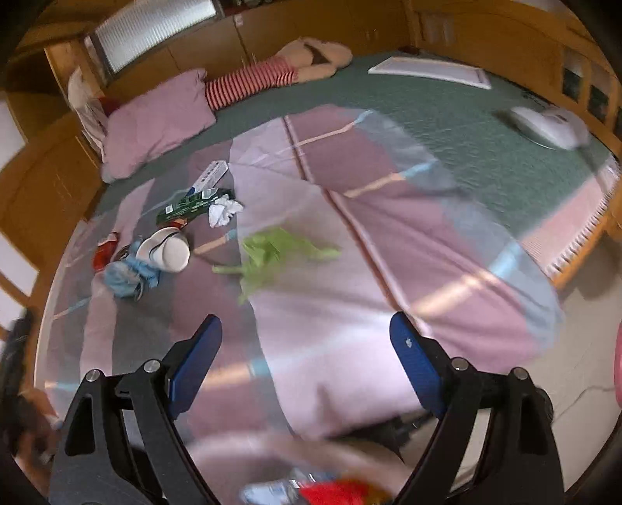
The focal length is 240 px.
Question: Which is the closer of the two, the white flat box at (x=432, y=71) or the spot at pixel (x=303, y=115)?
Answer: The spot at pixel (x=303, y=115).

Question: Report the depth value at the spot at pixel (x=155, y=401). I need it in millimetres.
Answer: 52 millimetres.

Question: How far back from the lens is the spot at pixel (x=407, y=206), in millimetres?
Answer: 289 millimetres.

